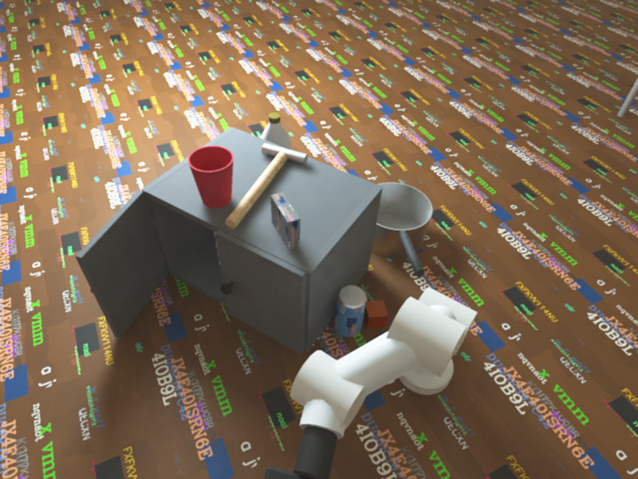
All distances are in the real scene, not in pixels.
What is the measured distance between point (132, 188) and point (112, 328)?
0.56m

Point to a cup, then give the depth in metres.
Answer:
[213, 181], 0.932 metres

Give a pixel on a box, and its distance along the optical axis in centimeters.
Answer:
(285,220), 87.3 centimeters

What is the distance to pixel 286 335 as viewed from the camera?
1050mm

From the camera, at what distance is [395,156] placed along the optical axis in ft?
5.40

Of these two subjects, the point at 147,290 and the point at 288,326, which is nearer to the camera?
the point at 288,326

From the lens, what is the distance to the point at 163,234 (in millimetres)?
1134

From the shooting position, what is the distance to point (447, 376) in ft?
3.32

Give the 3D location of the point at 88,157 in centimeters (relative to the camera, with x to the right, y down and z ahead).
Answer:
(-78.1, -27.6, 156.8)

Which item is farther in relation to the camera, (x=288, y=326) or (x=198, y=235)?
(x=198, y=235)

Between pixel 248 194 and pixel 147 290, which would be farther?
pixel 147 290

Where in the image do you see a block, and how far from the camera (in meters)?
(375, 314), 1.104 meters

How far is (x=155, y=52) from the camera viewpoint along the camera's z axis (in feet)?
7.07

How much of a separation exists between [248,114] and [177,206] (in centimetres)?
90.7

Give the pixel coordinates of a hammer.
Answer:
(265, 180)

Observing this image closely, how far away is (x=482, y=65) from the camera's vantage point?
2.19 metres

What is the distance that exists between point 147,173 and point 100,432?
851mm

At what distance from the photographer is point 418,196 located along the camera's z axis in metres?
1.34

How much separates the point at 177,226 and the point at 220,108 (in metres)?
0.82

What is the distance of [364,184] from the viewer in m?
1.07

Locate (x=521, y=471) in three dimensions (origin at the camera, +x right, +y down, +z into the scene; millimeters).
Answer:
(397, 455, 912)
